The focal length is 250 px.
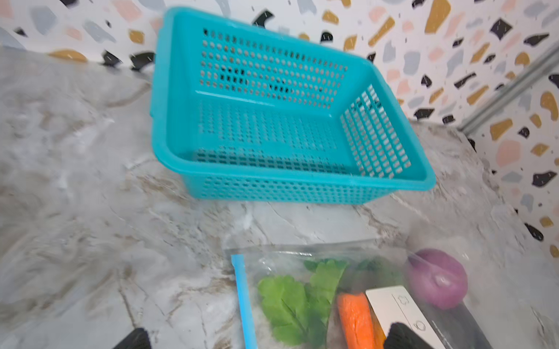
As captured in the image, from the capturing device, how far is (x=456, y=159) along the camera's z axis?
0.612 m

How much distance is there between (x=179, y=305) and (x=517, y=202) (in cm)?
79.5

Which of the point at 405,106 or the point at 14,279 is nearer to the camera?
the point at 14,279

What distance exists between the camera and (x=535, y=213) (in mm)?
604

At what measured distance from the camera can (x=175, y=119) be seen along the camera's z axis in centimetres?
30.3

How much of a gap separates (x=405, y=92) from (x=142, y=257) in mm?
618

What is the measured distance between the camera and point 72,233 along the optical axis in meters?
0.242

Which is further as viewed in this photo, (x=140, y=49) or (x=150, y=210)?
(x=140, y=49)

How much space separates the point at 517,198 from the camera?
2.081 feet

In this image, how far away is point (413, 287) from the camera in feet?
1.102

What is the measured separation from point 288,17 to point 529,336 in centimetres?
61.5

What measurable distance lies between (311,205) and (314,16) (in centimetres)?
29.2

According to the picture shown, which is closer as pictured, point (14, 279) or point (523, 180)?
point (14, 279)

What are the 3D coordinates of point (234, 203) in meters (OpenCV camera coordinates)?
(-0.062, 0.039, 0.330)

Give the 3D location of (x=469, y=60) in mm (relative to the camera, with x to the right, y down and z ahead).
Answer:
(400, -222, 570)

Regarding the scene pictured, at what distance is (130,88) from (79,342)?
32.0cm

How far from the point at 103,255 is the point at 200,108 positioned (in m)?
0.243

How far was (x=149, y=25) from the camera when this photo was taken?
1.271 ft

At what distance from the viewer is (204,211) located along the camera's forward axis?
1.011ft

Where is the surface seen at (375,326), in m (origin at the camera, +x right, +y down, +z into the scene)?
(0.101, 0.150, 0.251)

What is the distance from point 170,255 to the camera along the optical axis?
0.265 meters

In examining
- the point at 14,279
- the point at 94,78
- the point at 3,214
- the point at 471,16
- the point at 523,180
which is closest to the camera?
the point at 14,279

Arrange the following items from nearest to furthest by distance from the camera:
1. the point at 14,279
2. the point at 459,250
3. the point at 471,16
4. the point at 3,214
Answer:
the point at 14,279
the point at 3,214
the point at 459,250
the point at 471,16
